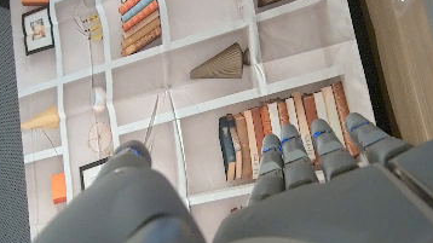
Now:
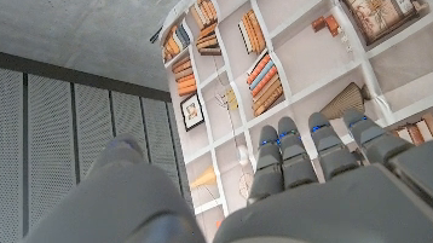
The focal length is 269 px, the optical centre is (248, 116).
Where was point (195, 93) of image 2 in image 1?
[46, 7]
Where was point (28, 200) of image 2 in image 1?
out of view
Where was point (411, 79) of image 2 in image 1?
[290, 53]
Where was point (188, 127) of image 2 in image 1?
[29, 50]
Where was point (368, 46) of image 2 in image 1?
[259, 8]
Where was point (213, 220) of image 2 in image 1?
[48, 173]
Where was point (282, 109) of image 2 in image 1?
[157, 54]
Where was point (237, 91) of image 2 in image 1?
[105, 19]
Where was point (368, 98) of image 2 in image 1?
[247, 63]
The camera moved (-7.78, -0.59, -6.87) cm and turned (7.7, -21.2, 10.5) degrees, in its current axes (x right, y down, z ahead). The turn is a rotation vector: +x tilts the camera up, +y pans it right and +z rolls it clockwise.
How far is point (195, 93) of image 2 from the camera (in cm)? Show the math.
Match in image 1: (46, 7)
Lens distortion: small, but non-square pixels can throw off triangulation
Estimated depth ~ 94.9 cm
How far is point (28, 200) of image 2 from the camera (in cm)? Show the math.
Match in image 1: out of view, so can't triangulate
Estimated depth ~ 114.0 cm
